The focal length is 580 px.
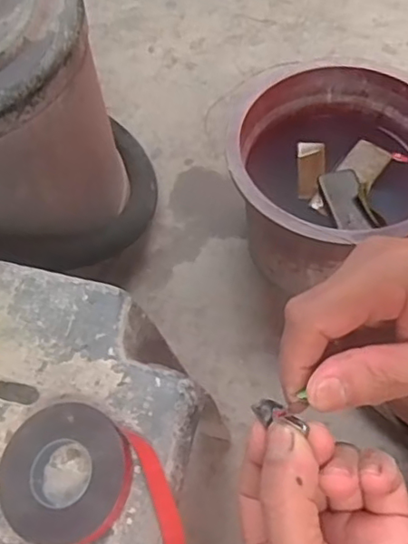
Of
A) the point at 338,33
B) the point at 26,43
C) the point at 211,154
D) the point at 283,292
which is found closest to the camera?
the point at 26,43

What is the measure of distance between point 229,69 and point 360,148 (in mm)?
372

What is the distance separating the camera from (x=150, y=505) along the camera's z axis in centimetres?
34.3

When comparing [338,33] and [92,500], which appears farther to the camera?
[338,33]

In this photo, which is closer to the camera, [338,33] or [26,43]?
[26,43]

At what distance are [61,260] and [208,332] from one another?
231mm

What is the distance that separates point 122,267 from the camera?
863 millimetres

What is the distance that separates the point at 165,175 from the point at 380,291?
2.411 feet

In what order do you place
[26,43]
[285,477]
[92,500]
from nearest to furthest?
[285,477] < [92,500] < [26,43]

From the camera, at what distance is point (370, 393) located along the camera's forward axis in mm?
240

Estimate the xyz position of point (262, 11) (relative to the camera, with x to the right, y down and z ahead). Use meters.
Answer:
(0.110, -0.493, 1.119)

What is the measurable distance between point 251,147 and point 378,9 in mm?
511

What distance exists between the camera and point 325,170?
0.784 m

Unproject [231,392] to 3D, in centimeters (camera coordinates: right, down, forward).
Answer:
(3.6, 15.9, 77.2)

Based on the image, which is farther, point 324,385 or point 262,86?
point 262,86

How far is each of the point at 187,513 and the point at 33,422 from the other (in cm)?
40.6

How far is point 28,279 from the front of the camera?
16.09 inches

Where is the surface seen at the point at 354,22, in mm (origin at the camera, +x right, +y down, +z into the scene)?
(273, -453, 1080)

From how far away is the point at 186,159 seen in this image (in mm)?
959

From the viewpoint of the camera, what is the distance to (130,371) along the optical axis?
378 millimetres

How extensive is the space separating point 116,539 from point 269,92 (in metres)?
0.573

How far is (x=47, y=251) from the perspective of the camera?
27.98 inches

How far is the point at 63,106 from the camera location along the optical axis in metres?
0.592
